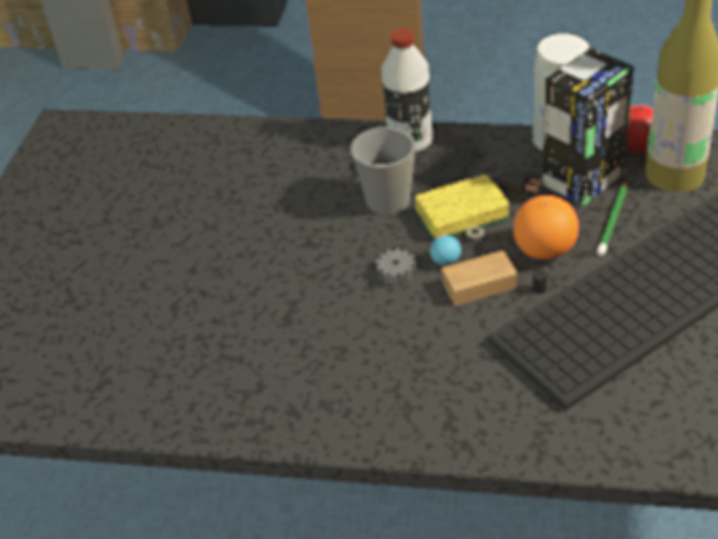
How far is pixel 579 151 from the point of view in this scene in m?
1.362

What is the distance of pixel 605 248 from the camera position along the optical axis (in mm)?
1343

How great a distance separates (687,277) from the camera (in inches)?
50.53

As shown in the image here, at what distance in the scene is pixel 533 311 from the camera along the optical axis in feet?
4.158

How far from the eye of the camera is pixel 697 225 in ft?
4.420

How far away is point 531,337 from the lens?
4.054ft

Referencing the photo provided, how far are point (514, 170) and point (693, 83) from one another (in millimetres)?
276

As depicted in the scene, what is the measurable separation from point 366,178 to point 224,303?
237 mm

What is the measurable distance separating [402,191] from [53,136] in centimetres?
55.2

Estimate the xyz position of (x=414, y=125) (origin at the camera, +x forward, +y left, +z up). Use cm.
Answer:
(149.6, -7.7, 19.7)

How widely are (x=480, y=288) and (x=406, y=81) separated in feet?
1.042

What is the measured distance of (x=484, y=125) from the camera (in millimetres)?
1554

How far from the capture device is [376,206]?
4.683 feet

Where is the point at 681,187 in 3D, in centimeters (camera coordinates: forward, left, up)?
(140.9, -41.7, 10.7)

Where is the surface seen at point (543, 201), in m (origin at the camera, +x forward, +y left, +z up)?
(1.317, -0.223, 0.082)

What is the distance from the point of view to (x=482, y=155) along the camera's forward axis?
1.506 m
